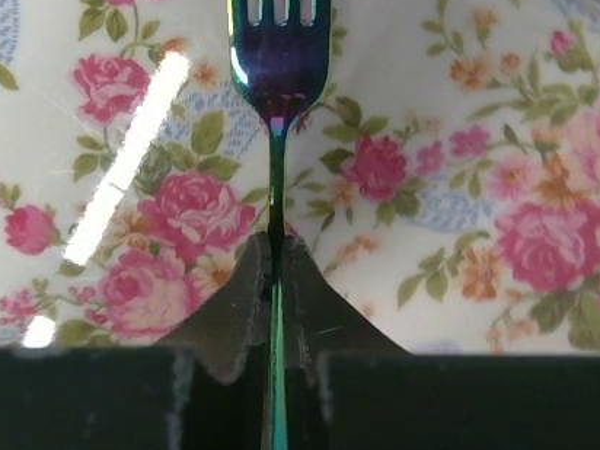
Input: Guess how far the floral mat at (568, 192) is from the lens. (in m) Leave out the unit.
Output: 0.155
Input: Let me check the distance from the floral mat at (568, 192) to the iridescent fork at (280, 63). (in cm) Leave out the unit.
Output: 8.7
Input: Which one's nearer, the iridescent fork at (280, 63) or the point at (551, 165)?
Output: iridescent fork at (280, 63)
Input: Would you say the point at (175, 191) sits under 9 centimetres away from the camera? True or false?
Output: false
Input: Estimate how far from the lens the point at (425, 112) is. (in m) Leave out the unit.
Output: 0.146
